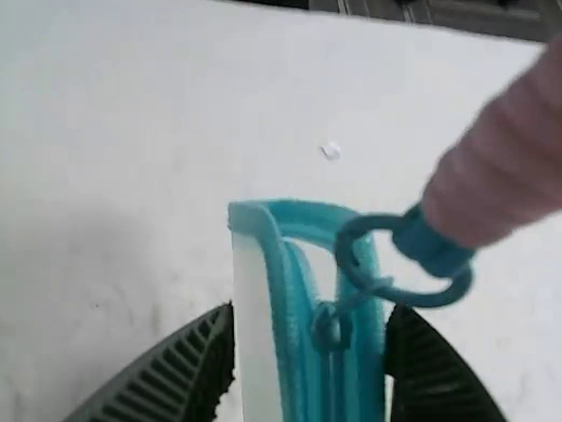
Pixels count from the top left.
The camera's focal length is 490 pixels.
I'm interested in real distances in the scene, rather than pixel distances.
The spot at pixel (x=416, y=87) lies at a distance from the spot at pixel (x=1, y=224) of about 28.5 cm.
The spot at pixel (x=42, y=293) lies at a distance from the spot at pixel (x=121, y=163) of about 8.4 cm.
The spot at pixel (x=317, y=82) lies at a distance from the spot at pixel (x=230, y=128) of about 7.3 cm.
